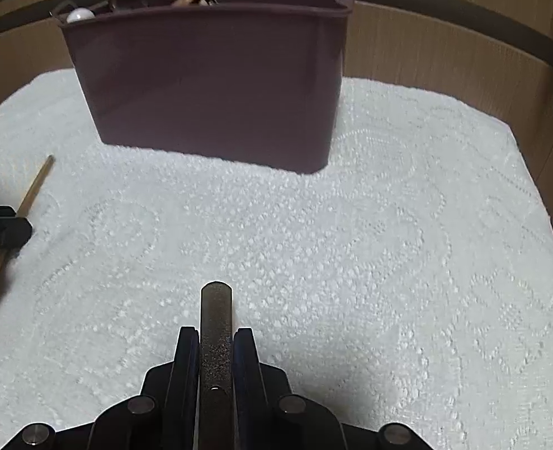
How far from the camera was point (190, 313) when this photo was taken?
0.146 meters

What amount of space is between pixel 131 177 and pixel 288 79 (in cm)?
11.8

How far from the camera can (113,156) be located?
227mm

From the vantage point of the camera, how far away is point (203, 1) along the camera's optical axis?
0.596ft

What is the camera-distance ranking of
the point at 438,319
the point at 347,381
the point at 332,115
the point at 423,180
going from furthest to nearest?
the point at 423,180 > the point at 332,115 > the point at 438,319 > the point at 347,381

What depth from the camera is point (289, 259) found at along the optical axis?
6.69 inches

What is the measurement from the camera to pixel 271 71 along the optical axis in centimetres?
17.1

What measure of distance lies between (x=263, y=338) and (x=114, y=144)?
0.187m

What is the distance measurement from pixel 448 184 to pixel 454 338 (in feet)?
0.379

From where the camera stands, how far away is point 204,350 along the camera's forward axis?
118 millimetres

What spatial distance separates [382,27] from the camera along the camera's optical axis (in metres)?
0.284

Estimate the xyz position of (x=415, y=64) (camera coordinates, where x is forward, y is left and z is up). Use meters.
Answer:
(0.301, -0.145, 0.160)

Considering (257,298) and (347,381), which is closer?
(347,381)

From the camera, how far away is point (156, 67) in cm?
18.1

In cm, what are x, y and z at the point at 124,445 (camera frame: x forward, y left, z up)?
(5.4, 2.9, -4.5)

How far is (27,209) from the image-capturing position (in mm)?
187

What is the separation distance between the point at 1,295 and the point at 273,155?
7.18 inches

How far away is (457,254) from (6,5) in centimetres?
58.1

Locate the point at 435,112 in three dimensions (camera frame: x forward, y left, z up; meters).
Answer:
(0.289, -0.154, 0.106)

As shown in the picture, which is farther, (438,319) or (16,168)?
(16,168)

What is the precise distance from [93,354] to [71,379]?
16mm

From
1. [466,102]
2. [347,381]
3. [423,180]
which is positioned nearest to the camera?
[347,381]

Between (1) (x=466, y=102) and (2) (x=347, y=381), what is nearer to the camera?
(2) (x=347, y=381)
